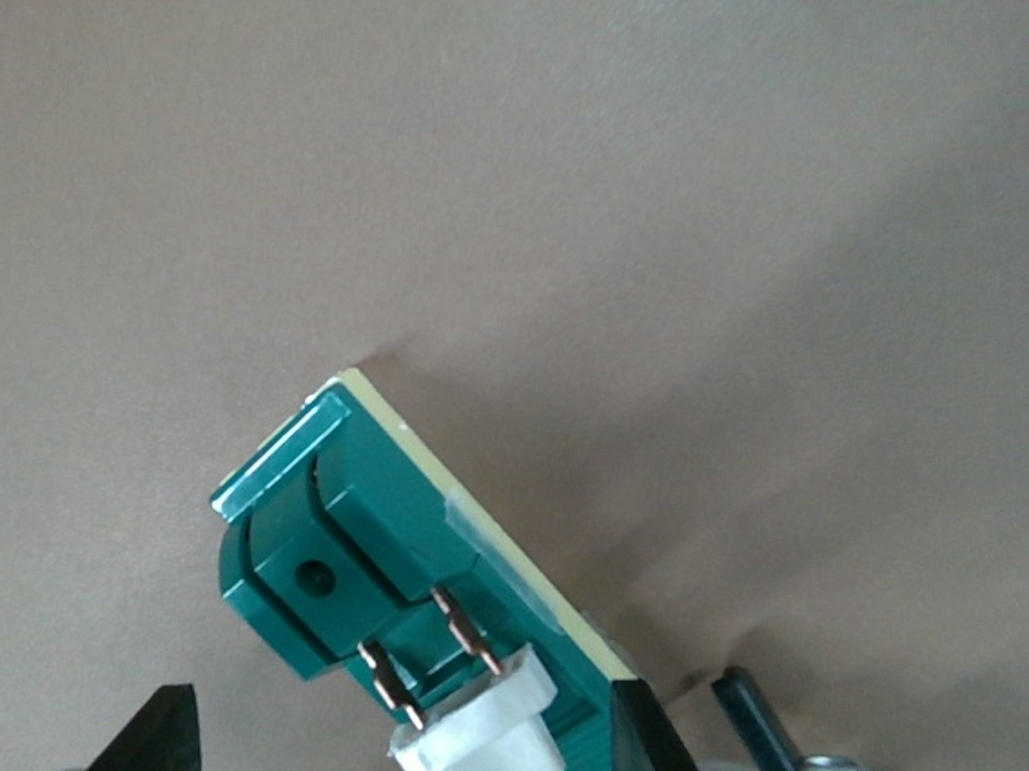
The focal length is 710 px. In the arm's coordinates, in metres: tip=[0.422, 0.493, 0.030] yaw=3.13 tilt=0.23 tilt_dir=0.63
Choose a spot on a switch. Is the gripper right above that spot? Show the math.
Switch: pixel (412, 619)
Spot straight below the gripper: (406, 693)
Error right in the image ≈ 0.003 m
Error up in the image ≈ 0.021 m
Image right, in the arm's axes = (cos(yaw), sin(yaw)) = (cos(3.13), sin(3.13)) = (-1.000, 0.012)
Image up, in the arm's axes = (-sin(yaw), cos(yaw)) = (-0.012, -1.000)
Move = error right × image right + error up × image up = 0.003 × (-1.000, 0.012) + 0.021 × (-0.012, -1.000) = (-0.003, -0.021) m
Target = tip + move = (0.422, 0.493) + (-0.003, -0.021) = (0.419, 0.472) m
Length of the move = √((-0.003)² + (-0.021)²) = 0.021 m
Lined up (within 0.02 m)? 0.021 ≥ 0.02, so no
